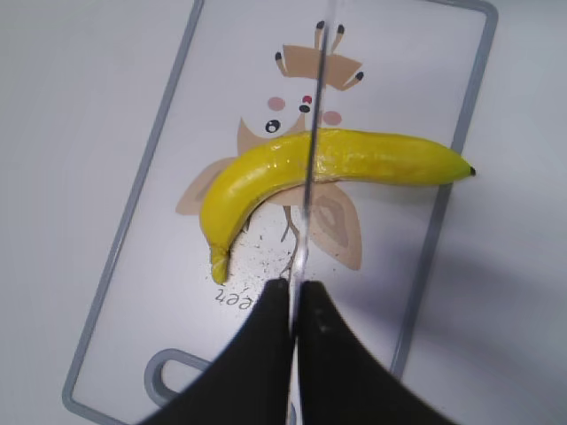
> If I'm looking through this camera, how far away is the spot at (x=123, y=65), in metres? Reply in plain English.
The distance between the lens and the spot at (x=123, y=65) is 0.343 m.
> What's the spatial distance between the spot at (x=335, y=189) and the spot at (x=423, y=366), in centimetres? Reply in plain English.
The spot at (x=423, y=366) lies at a distance from the spot at (x=335, y=189) of about 13.2 cm.
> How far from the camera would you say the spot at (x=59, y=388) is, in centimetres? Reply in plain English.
From the viewpoint of this photo, the spot at (x=59, y=388) is 33.2 cm away.
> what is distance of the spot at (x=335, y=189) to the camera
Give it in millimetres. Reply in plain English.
The spot at (x=335, y=189) sits 304 mm from the camera.
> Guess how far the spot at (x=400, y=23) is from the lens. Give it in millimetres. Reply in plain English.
Looking through the camera, the spot at (x=400, y=23) is about 310 mm away.
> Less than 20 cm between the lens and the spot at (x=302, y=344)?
Yes.
